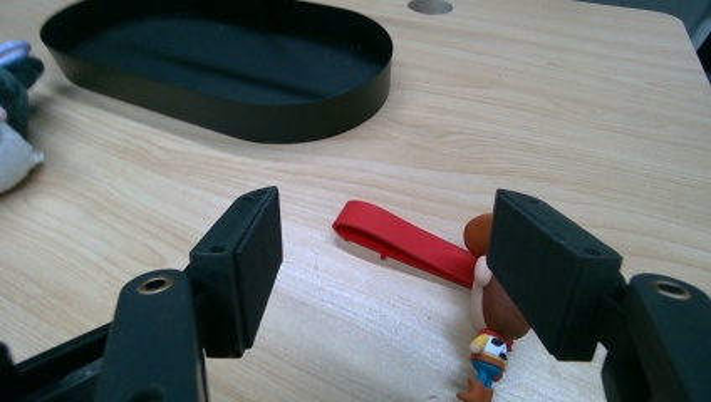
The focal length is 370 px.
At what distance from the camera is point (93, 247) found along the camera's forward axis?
0.181 meters

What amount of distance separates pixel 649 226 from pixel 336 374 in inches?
7.03

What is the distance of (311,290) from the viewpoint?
0.542 feet

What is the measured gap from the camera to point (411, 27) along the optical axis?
0.363 meters

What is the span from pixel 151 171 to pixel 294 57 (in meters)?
0.157

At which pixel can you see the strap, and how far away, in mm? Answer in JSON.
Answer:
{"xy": [403, 238], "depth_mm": 171}

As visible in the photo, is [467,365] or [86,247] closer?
[467,365]

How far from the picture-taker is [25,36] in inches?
13.67

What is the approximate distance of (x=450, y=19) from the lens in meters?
0.378

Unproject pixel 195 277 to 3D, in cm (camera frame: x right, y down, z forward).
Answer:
(-3.1, 1.5, 7.0)

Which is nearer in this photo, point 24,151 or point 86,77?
point 24,151

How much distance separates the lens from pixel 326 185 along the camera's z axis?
0.693 ft

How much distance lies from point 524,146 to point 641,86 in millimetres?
141

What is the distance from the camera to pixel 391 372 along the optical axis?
14.1cm

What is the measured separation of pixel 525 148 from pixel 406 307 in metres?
0.141

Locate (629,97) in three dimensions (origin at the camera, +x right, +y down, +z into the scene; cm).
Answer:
(21.0, -7.9, 27.6)

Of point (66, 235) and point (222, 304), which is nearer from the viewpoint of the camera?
point (222, 304)

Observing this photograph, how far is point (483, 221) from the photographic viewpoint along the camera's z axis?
0.145m
